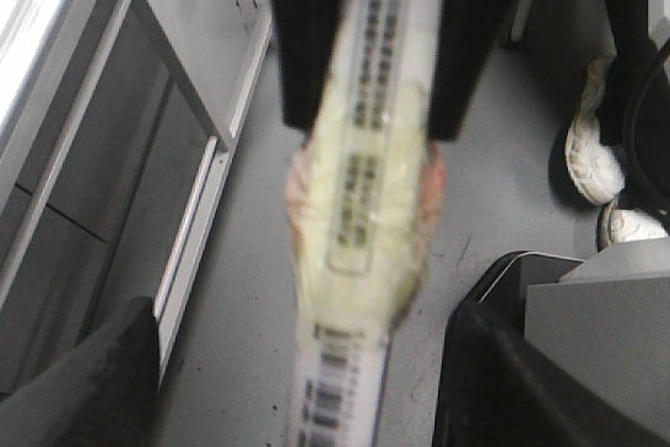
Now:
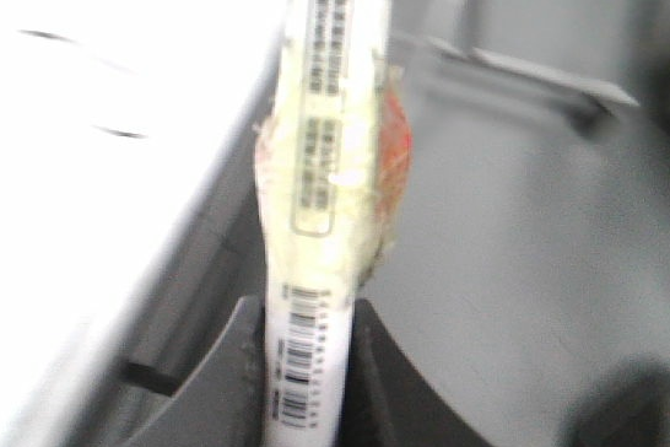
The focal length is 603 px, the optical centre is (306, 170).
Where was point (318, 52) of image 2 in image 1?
moved
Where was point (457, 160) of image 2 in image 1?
hidden
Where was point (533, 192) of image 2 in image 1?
hidden
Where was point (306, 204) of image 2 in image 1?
moved
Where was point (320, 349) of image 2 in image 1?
moved
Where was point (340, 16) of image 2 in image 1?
moved
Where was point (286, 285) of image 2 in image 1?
moved
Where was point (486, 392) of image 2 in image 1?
hidden
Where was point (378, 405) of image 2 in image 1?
on the gripper
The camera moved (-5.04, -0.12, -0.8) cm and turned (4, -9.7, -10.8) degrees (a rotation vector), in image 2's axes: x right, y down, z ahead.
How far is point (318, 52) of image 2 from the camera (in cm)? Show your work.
Same point in image 1: it moved, so can't triangulate
Estimated depth: about 8.4 cm
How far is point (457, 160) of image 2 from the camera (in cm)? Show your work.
Same point in image 1: hidden, so can't triangulate
Estimated depth: about 120.5 cm
